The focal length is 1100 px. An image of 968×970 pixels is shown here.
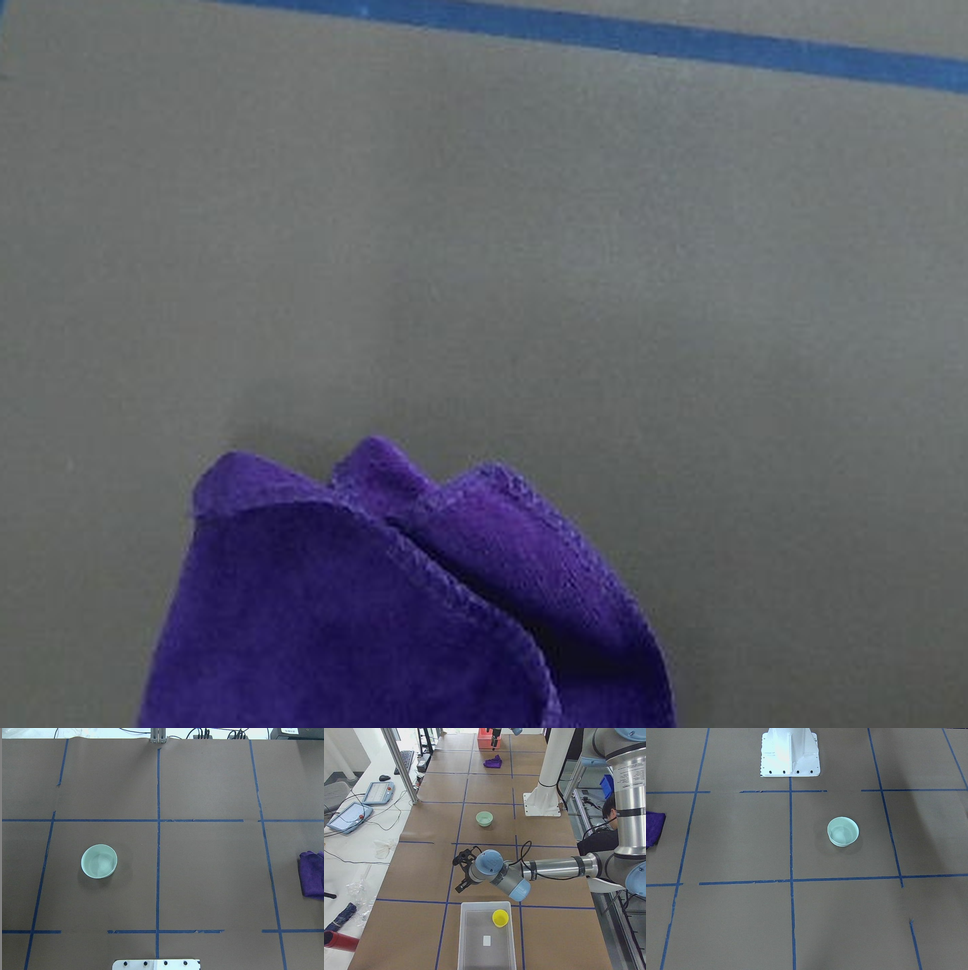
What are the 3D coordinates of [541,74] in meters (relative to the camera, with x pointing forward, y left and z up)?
(0.312, -0.016, 0.082)

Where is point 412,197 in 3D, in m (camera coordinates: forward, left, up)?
(0.306, 0.020, 0.046)

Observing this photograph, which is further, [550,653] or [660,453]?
[660,453]

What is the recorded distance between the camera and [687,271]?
0.974 feet

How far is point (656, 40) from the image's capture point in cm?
31.3

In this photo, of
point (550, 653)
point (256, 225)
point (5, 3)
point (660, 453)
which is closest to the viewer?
point (550, 653)

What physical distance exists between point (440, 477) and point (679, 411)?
0.065m

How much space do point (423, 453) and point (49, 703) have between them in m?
0.113

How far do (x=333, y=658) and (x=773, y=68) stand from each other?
0.647 ft

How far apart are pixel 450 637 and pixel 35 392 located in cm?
13.5

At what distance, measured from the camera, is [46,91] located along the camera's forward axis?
319 millimetres

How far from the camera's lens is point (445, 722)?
258 millimetres

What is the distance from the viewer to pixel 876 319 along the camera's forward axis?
0.955ft

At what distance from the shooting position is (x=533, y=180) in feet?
1.001

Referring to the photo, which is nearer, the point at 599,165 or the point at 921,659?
the point at 921,659

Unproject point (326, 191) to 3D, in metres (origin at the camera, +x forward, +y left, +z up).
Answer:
(0.308, 0.044, 0.048)

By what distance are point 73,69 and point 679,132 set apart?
0.175 meters

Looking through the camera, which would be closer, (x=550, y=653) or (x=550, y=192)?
(x=550, y=653)

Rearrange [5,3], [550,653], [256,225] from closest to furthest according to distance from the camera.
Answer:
[550,653]
[256,225]
[5,3]

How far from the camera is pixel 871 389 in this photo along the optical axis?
0.941 ft

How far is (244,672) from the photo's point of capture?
263mm

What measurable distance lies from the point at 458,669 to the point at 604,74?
0.166 meters

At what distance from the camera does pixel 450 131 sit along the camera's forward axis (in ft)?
1.016
